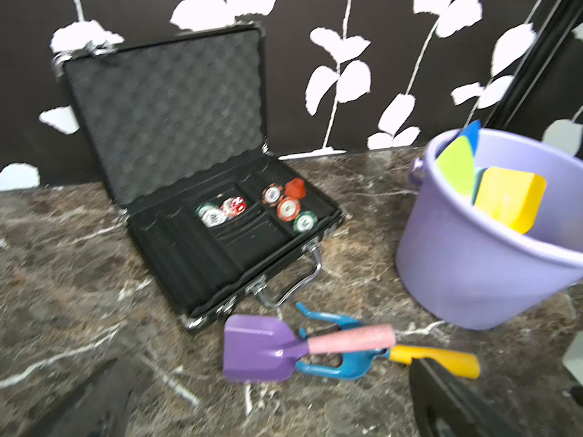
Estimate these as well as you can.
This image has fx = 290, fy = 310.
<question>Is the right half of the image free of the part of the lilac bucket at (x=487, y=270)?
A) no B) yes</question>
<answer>A) no</answer>
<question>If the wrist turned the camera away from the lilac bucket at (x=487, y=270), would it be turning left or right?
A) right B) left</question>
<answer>B) left</answer>
